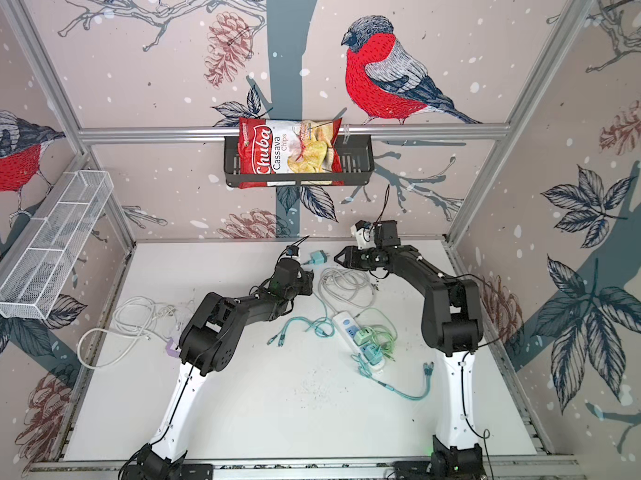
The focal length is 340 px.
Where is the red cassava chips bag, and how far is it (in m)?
(266, 146), 0.908 m
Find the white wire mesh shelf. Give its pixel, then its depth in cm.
(55, 241), 81.1 cm
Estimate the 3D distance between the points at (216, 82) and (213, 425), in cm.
89.3
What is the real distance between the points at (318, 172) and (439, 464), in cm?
72.1
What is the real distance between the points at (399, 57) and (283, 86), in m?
0.30
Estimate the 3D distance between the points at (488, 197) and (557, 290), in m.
0.41
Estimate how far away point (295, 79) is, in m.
0.89
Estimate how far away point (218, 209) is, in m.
1.20
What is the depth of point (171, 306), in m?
1.04
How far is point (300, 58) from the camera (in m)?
0.85
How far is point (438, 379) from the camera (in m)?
0.67
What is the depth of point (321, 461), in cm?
77.4
